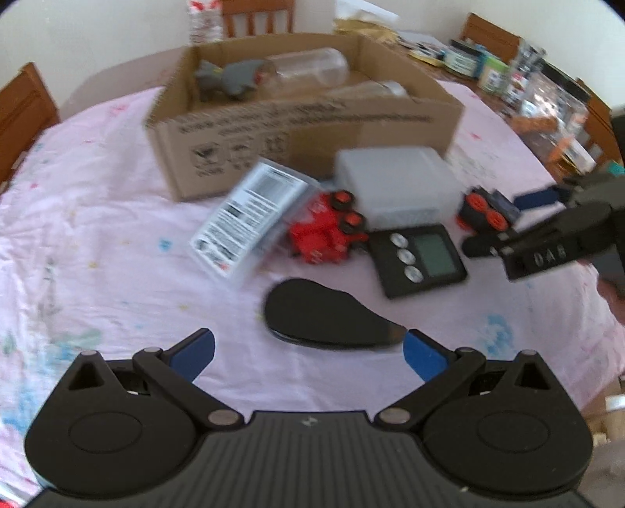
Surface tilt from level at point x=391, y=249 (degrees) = 2
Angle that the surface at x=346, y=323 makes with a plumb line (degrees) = 89
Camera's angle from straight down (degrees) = 33
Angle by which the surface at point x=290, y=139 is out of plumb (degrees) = 1
